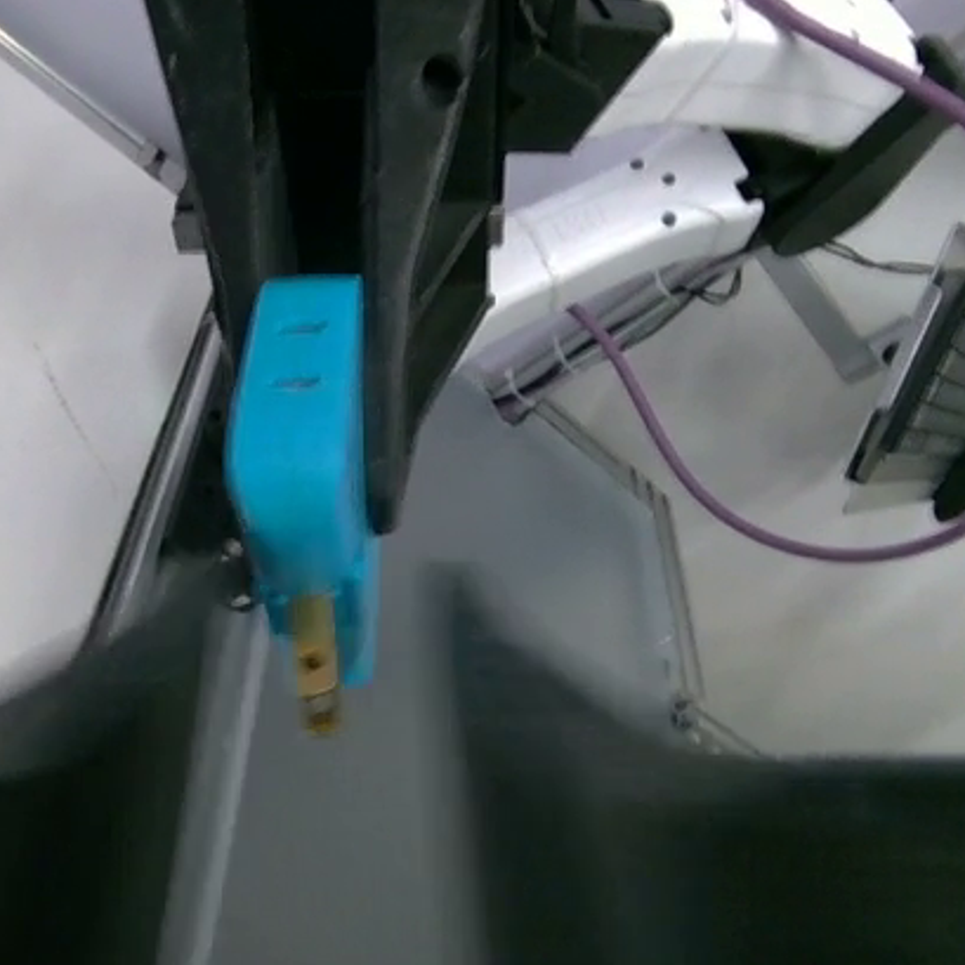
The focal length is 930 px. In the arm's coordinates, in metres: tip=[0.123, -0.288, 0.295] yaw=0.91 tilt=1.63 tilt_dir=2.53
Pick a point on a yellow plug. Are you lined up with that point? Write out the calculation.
Yellow plug: at (312, 614)
Where the gripper would land if lowered straight down: (332, 578)
Error right in the image ≈ -0.005 m
Error up in the image ≈ -0.011 m
Image right, in the arm's axes = (cos(yaw), sin(yaw)) = (cos(0.91), sin(0.91)) = (0.614, 0.790)
Image up, in the arm's axes = (-sin(yaw), cos(yaw)) = (-0.790, 0.614)
Move = error right × image right + error up × image up = -0.005 × (0.614, 0.790) + (-0.011) × (-0.790, 0.614) = (0.006, -0.011) m
Goal = tip + move = (0.123, -0.288) + (0.006, -0.011) = (0.129, -0.299) m
Distance to move = √(0.006² + (-0.011)²) = 0.013 m
Lined up (within 0.02 m)? 0.013 < 0.02, so yes
